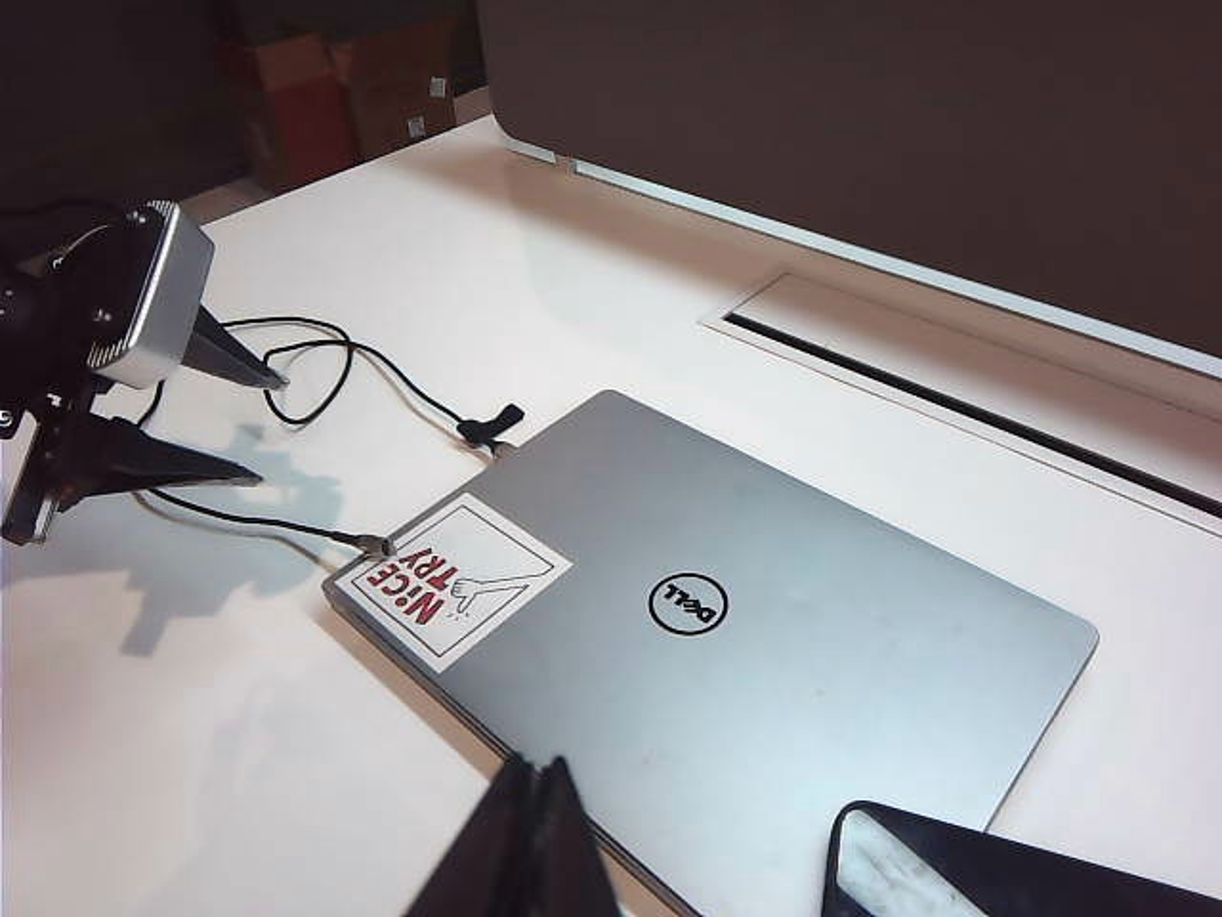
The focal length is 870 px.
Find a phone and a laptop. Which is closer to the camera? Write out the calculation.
Phone: pixel (898, 864), depth ≈ 33.0 cm
Laptop: pixel (745, 658), depth ≈ 41.2 cm
Depths: 33.0 < 41.2
Closer: phone
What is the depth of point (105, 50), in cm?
265.7
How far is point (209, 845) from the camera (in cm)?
37.5
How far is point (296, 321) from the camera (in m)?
0.716
